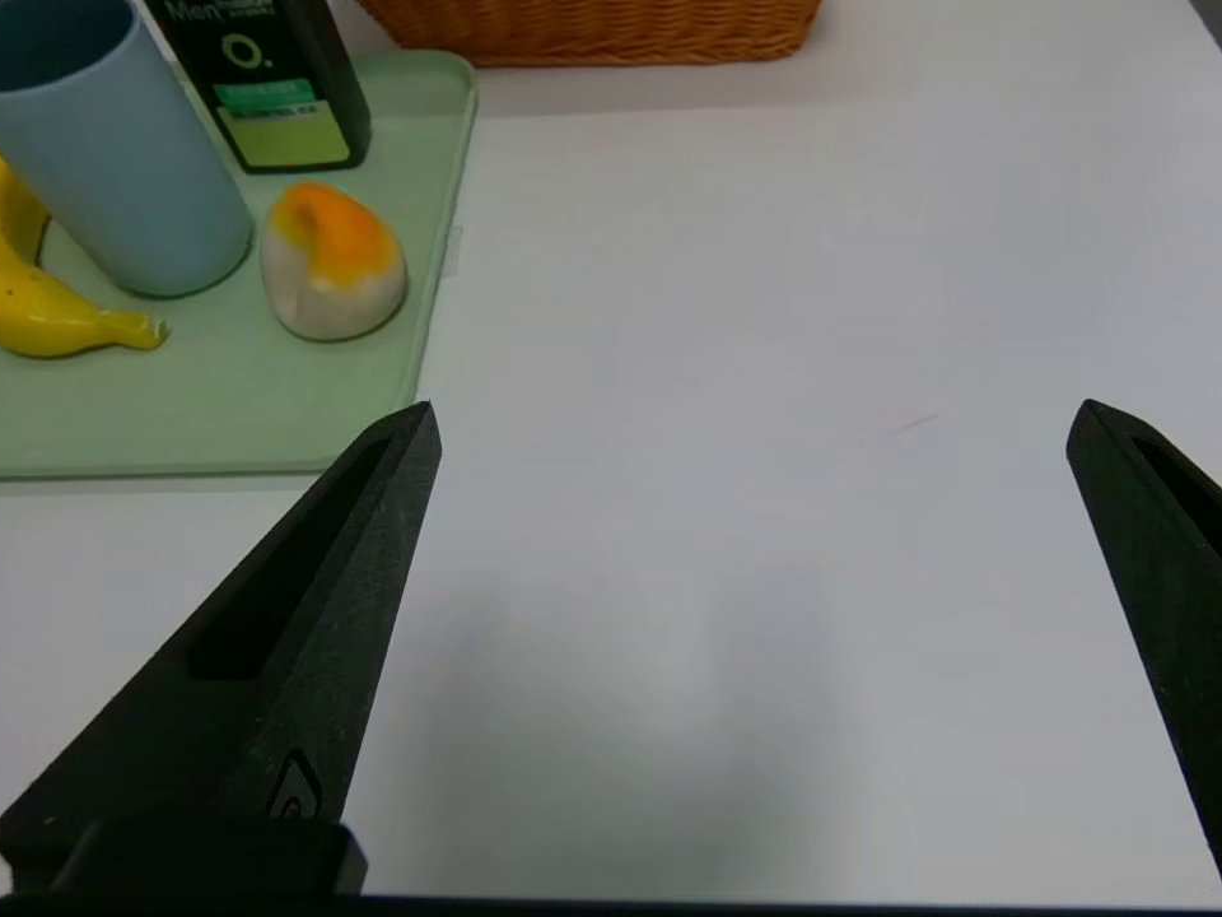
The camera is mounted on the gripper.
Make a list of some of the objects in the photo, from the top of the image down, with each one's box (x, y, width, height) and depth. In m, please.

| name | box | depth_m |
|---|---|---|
| black and green box | [148, 0, 222, 172] | 0.367 |
| orange and white stone | [260, 182, 147, 158] | 0.320 |

